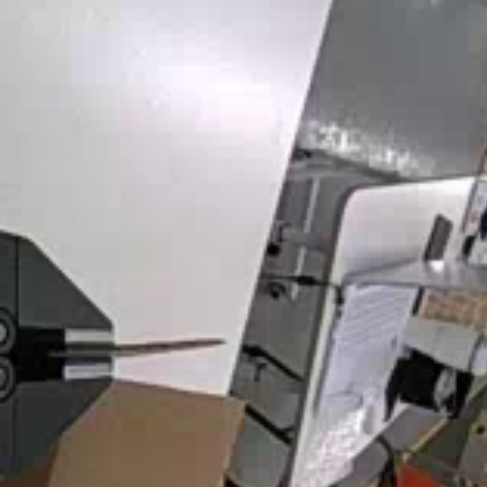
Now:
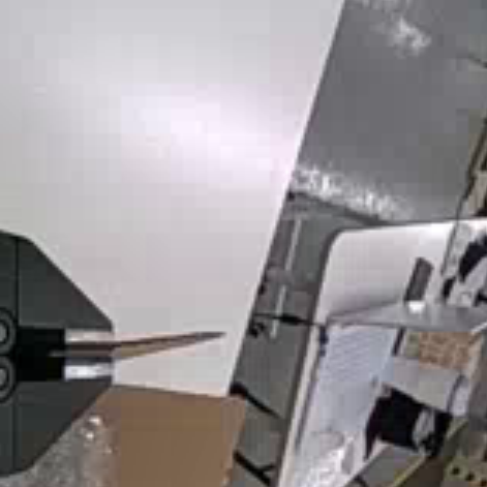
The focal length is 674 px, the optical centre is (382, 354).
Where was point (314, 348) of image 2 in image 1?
[331, 310]
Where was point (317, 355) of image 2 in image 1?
[334, 317]
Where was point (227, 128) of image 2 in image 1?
[226, 81]
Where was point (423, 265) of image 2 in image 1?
[442, 222]
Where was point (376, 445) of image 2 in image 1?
[397, 406]
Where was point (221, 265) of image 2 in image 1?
[226, 225]
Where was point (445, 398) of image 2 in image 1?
[466, 358]
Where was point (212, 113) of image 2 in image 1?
[208, 64]
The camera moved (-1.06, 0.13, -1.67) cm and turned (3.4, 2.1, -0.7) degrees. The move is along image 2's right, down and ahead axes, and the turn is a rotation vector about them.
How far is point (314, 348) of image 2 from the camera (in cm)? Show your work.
In image 1: (331, 310)
Lens distortion: small
With the camera's turn undone = (331, 310) rotated by (-3.4, -2.1, 0.7) degrees = (307, 349)
Parallax in x = 307 - 314 = -7 px, too small to triangulate
Depth ≈ 105.9 cm
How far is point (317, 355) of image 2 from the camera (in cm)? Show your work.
In image 1: (334, 317)
Lens distortion: small
With the camera's turn undone = (334, 317) rotated by (-3.4, -2.1, 0.7) degrees = (309, 356)
Parallax in x = 309 - 317 = -8 px, too small to triangulate
Depth ≈ 107.0 cm
